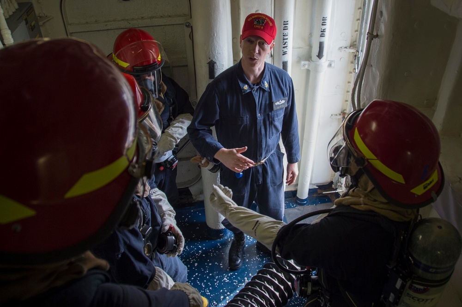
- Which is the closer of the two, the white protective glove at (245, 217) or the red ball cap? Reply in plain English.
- Pretty sure it's the white protective glove.
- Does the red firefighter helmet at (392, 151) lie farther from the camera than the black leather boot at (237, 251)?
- No.
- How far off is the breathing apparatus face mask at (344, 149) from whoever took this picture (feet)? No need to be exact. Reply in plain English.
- Approximately 4 ft.
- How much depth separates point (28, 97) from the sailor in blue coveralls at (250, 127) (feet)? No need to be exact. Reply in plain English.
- 4 ft.
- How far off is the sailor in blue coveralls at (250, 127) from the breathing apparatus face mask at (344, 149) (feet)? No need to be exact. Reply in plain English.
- Just about 3 ft.
